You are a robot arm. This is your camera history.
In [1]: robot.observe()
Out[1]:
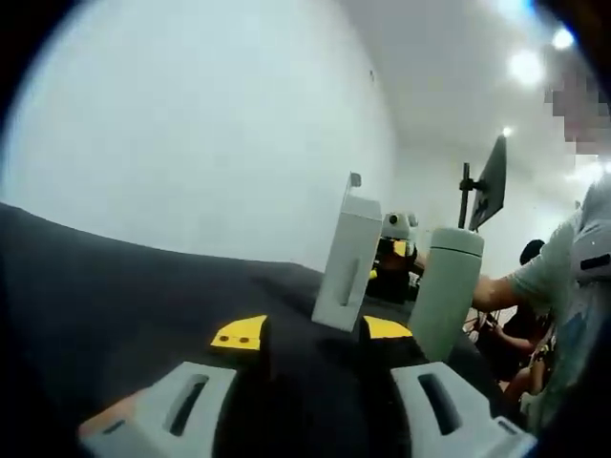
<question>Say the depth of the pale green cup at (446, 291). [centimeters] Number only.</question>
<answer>14.0</answer>
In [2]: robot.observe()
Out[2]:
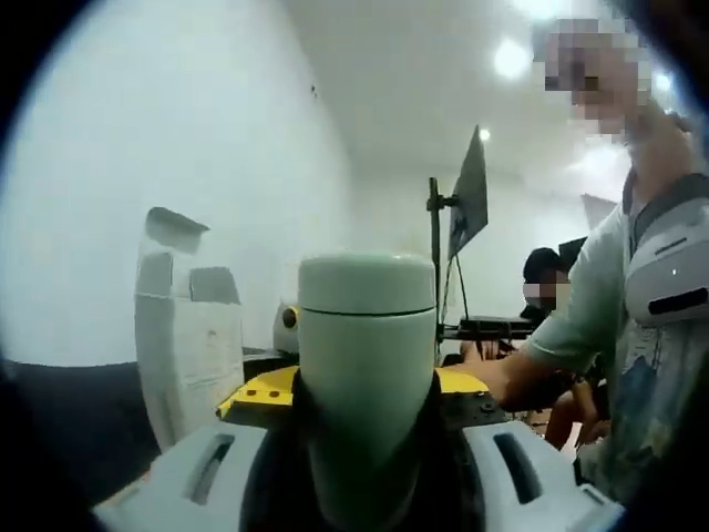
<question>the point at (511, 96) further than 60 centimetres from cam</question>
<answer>yep</answer>
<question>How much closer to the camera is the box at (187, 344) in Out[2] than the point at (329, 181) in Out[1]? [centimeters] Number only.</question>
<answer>89.3</answer>
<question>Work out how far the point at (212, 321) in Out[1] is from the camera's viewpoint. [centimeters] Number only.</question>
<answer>19.5</answer>
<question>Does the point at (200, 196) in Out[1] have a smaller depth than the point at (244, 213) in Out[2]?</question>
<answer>yep</answer>
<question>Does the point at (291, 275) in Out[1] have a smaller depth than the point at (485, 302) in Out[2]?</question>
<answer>yep</answer>
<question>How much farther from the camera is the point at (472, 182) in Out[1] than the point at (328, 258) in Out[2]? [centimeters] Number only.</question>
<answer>66.4</answer>
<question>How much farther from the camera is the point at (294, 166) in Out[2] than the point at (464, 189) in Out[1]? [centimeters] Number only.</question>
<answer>38.0</answer>
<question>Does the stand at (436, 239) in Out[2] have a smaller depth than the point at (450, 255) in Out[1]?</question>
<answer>nope</answer>
